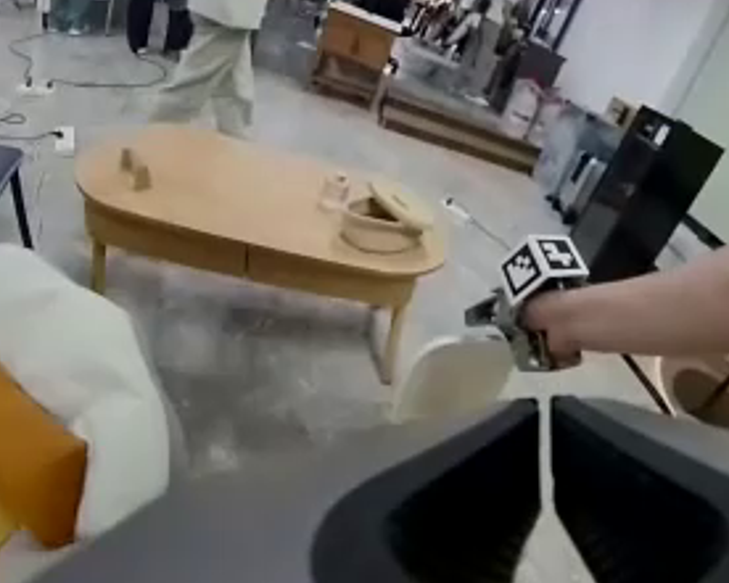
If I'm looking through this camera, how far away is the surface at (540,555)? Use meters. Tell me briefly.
Roughly 0.91 m from the viewpoint.
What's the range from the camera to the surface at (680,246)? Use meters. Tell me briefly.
Roughly 2.15 m from the viewpoint.
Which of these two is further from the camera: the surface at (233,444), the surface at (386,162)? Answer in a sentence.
The more distant is the surface at (386,162).
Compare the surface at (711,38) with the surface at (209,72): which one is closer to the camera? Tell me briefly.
Closer: the surface at (209,72)
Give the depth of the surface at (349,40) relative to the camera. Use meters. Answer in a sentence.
The surface at (349,40) sits about 2.97 m away.
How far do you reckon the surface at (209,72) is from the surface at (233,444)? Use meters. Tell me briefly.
About 1.15 m apart.
